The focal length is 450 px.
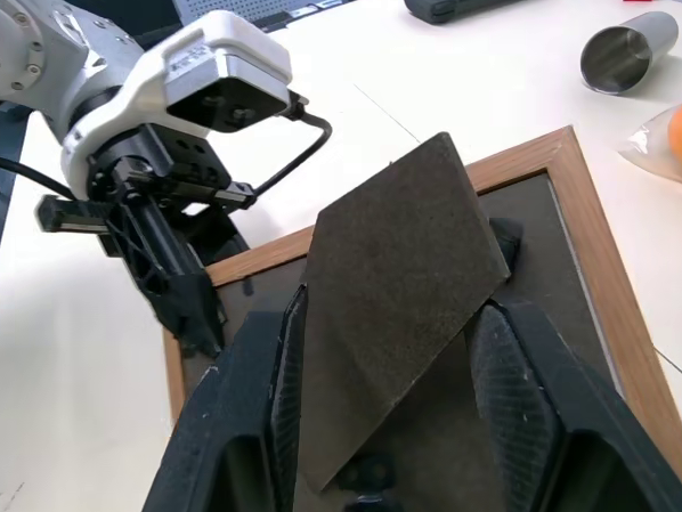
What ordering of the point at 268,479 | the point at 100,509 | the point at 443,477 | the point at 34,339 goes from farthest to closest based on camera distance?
the point at 34,339
the point at 100,509
the point at 443,477
the point at 268,479

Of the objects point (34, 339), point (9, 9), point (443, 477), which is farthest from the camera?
point (34, 339)

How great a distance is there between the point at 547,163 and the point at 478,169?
1.9cm

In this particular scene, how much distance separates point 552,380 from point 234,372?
1.88 inches

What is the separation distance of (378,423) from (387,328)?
0.080ft

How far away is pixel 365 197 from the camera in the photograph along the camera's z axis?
11.6cm

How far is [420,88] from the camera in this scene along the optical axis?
504 millimetres

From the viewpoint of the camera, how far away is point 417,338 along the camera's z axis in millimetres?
99

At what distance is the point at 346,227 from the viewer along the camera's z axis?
0.388 feet

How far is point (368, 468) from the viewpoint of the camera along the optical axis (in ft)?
0.399

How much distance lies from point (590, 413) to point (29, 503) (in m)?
0.324

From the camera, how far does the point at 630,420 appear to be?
62mm

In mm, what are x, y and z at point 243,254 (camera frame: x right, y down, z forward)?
(-37, 0, 169)

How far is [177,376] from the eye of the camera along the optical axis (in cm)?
16.3

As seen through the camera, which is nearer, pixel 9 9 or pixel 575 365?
pixel 575 365

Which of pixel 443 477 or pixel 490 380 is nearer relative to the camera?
pixel 490 380

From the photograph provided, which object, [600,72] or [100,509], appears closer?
[100,509]

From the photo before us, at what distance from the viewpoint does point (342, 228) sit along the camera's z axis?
119 millimetres

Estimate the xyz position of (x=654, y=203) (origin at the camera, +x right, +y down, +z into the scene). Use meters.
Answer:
(0.225, -0.038, 0.320)

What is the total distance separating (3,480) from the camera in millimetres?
274

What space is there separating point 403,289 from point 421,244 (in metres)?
0.011

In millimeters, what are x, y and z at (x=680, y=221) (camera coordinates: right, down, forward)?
(232, -23, 305)

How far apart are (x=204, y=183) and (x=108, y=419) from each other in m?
0.198
